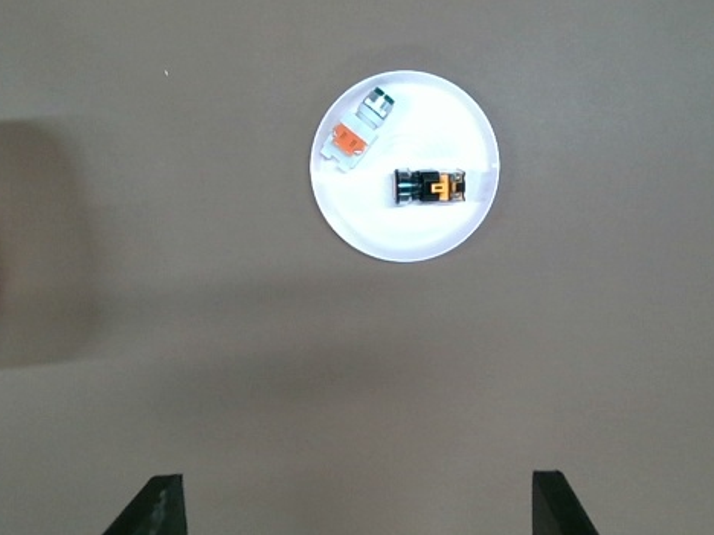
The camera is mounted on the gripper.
**Give the 3D distance separating the surface at (185, 142) and the surface at (519, 264). (Unit: m) Reply in plain English.**
The straight-line distance between the surface at (185, 142) and the surface at (519, 264) is 0.362 m.

**I'm checking: the surface at (200, 215) further than 0.3 m from the camera? Return a boolean.**
True

**How far does the surface at (501, 237) sit from the surface at (354, 299) (m)? Reply in plain English.**
The surface at (354, 299) and the surface at (501, 237) sit about 0.163 m from each other.

**what depth is the surface at (354, 299) at
(Unit: m) Reply in plain English.**
From the viewpoint of this photo, the surface at (354, 299) is 0.617 m away.

**I want to know how far the surface at (412, 212) is from the camera. (Unit: m) Reply in plain English.**
From where the picture was taken, the surface at (412, 212) is about 0.596 m away.

**distance the surface at (412, 212) and the surface at (200, 215)
(Unit: m) Reply in plain English.**
Measured point to point, the surface at (412, 212) and the surface at (200, 215) are 0.219 m apart.

**Less than 0.9 m between the lens and the surface at (501, 237)? Return a boolean.**
True

**How far away does the surface at (185, 142) sit from the point where this was shot (m)? Reply in plain English.**
The camera is separated from the surface at (185, 142) by 0.612 m.

